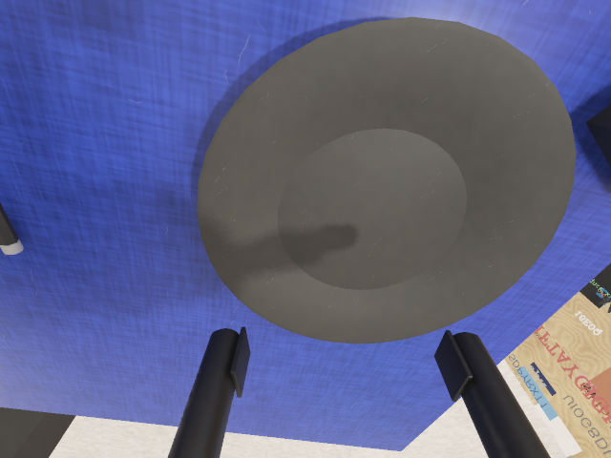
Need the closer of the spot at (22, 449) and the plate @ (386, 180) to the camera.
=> the plate @ (386, 180)
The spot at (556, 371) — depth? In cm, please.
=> approximately 51 centimetres
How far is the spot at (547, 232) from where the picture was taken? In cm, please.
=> approximately 16 centimetres
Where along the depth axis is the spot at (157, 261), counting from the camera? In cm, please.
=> approximately 21 centimetres
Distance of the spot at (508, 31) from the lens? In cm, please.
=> approximately 13 centimetres
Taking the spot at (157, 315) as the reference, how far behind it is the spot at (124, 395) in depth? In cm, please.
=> approximately 8 centimetres
